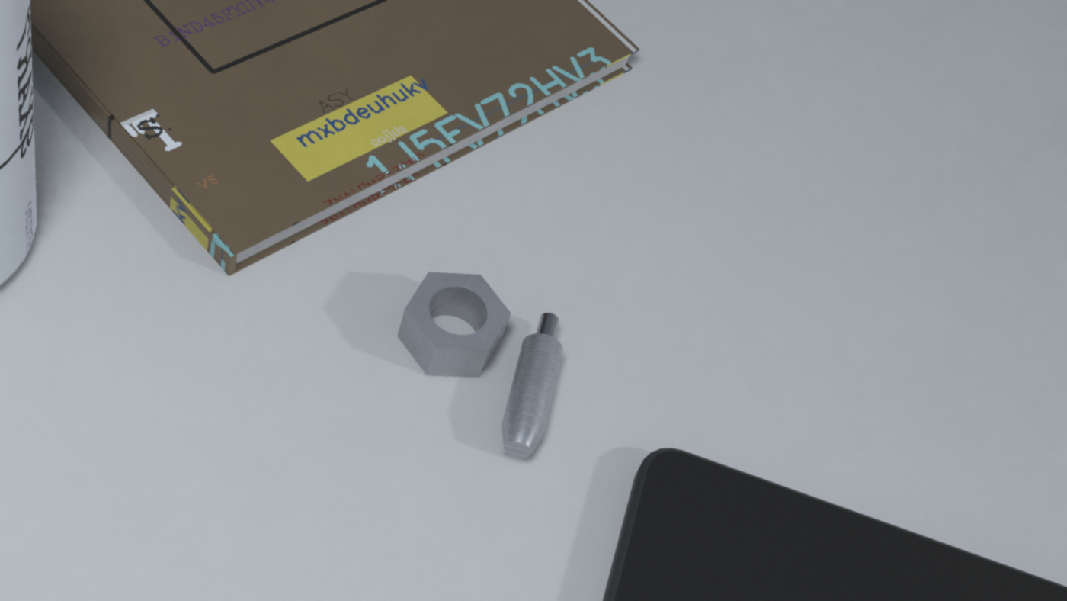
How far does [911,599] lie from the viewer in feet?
1.354

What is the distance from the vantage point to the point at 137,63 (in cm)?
46.1

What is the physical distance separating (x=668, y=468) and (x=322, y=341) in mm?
100

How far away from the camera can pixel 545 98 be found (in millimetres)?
492

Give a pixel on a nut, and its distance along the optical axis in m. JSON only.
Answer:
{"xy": [459, 303], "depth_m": 0.439}

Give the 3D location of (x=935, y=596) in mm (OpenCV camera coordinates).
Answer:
(106, 78, 415)

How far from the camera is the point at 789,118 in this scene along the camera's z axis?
1.724ft

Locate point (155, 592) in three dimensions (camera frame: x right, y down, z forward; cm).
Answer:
(-9.0, 7.0, 37.5)

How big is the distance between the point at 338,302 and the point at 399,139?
58 mm

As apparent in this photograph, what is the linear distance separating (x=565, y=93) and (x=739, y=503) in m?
0.155

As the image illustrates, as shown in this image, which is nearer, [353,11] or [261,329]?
[261,329]

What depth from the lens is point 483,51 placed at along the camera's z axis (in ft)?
1.631

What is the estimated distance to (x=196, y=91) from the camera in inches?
18.08

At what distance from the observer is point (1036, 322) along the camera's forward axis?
495mm

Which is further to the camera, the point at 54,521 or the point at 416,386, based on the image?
the point at 416,386

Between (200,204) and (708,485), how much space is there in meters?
0.160

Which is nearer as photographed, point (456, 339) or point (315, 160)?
point (456, 339)

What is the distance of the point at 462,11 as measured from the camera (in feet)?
1.659
